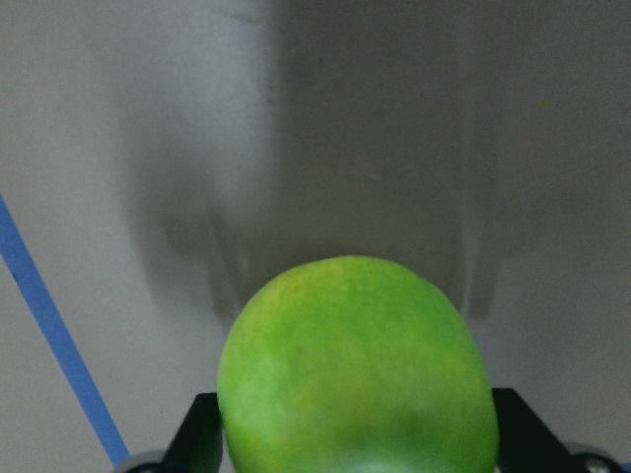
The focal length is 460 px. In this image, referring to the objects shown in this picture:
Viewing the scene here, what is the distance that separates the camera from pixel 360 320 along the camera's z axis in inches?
5.02

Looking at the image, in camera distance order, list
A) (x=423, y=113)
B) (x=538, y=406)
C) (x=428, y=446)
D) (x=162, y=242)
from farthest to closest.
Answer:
(x=538, y=406) > (x=162, y=242) > (x=423, y=113) > (x=428, y=446)

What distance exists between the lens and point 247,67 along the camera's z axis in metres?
0.132

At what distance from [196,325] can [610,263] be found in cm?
15.2

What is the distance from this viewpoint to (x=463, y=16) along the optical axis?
0.410ft

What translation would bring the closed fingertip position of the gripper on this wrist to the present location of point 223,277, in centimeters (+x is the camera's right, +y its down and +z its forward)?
(-4.7, -4.3, 0.4)

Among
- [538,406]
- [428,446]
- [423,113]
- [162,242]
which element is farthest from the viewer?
[538,406]

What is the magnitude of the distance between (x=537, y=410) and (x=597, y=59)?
0.141 metres

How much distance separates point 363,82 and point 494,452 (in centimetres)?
11.2

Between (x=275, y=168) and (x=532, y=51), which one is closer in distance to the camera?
(x=532, y=51)

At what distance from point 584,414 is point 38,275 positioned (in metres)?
0.226

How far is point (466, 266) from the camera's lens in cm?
16.0

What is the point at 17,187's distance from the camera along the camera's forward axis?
0.496ft

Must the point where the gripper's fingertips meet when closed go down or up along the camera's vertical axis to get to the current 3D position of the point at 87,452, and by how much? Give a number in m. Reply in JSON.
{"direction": "down", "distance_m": 0.043}

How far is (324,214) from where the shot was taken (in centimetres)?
15.4

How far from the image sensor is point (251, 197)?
0.152 metres

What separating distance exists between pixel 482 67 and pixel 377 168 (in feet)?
0.138

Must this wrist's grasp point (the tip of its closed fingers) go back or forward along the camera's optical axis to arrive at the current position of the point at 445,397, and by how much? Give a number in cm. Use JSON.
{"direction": "back", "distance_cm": 4.2}

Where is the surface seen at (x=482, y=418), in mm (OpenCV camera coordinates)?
(44, 49, 123)

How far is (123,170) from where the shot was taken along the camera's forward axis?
14.9 centimetres

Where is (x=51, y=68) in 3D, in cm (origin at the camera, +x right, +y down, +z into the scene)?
(-7.9, -4.9, 13.4)

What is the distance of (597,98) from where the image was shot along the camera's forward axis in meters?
0.132

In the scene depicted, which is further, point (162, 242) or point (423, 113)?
point (162, 242)

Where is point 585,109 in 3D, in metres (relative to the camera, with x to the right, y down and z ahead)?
(0.078, -0.037, 0.134)

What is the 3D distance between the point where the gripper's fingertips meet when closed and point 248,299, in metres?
0.052

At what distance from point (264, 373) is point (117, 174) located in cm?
8.1

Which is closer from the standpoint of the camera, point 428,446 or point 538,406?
point 428,446
